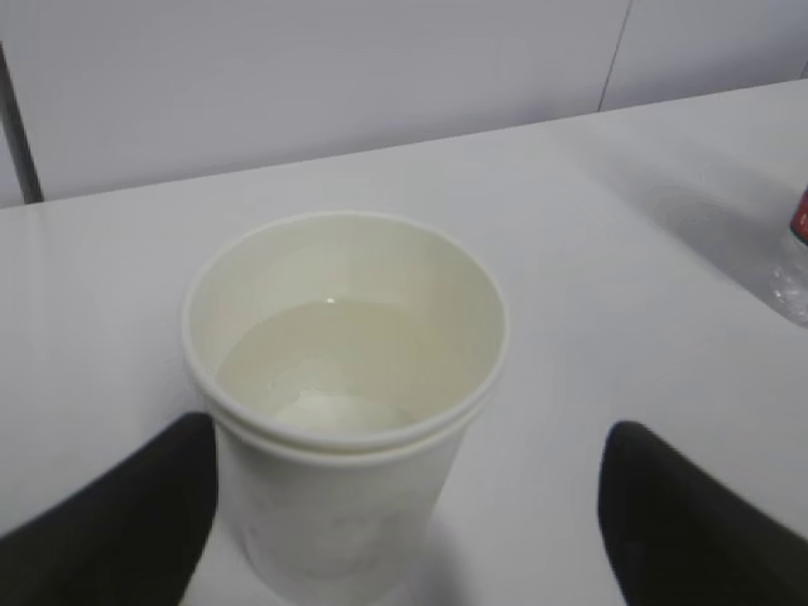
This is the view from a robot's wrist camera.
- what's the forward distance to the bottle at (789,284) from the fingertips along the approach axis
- About 20.7 centimetres.
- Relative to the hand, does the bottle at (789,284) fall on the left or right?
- Right, judging by the image.
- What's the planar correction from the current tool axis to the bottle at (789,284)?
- You'd move 19.9 centimetres right and 4.7 centimetres down.
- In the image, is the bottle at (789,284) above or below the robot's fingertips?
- The bottle at (789,284) appears above the robot's fingertips in the image.
